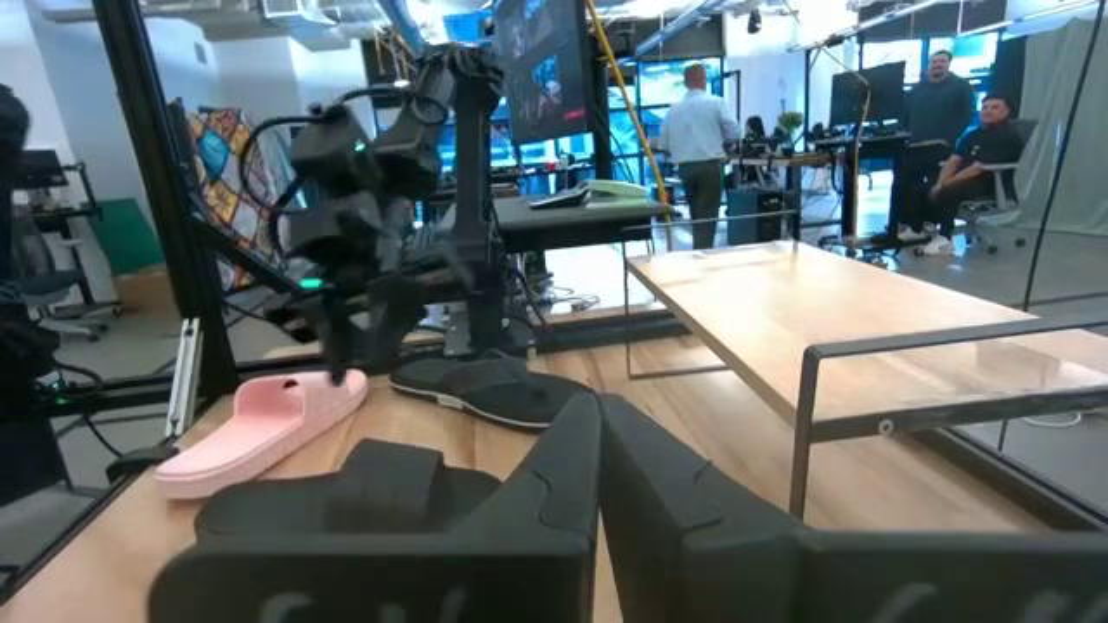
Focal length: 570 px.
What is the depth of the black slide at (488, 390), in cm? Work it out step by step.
Real size ≈ 6.8 cm
Edge pixels: (480, 416), (500, 355)
Apparent size = √((500 - 480)² + (416 - 355)²) = 64 px
Depth = focal length · real size / apparent size = 570 · 6.8 / 64 = 60.6 cm
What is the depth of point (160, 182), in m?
0.65
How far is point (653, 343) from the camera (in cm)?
77.3
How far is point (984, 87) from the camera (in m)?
3.65
